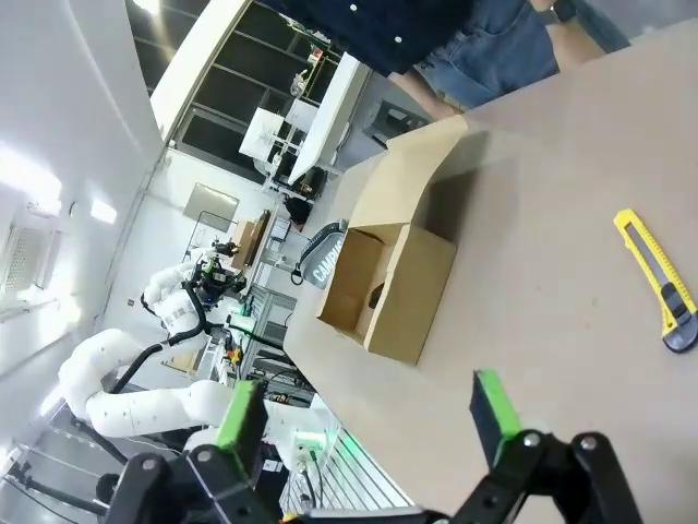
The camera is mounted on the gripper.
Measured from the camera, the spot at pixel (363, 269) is 75.0 centimetres away.
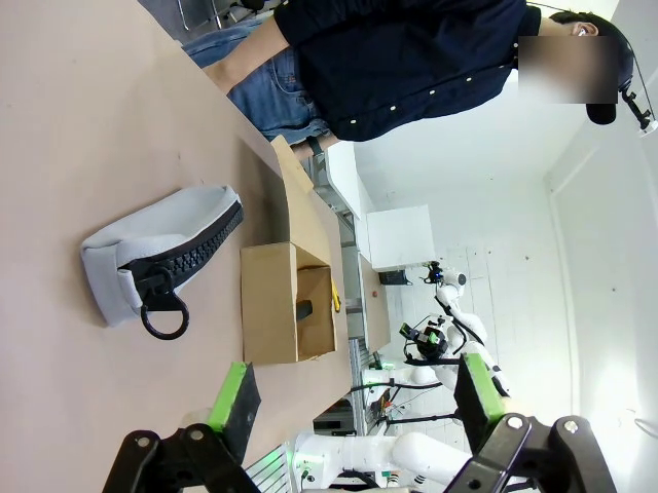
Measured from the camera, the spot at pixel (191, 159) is 46.5 centimetres away.
